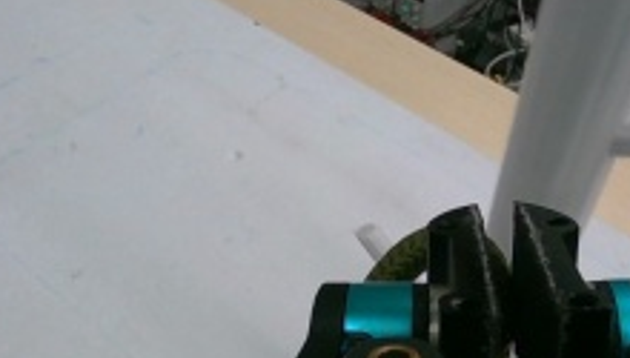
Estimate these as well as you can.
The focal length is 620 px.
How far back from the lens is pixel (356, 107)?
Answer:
15.3 inches
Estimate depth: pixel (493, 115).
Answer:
15.3 inches
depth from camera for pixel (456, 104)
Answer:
15.6 inches
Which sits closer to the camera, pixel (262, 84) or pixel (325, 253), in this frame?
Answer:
pixel (325, 253)
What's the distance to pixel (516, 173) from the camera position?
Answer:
4.1 inches
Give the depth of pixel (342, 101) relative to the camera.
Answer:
15.4 inches
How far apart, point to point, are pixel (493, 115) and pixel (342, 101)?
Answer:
3.8 inches
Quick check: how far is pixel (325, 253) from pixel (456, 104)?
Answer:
5.7 inches
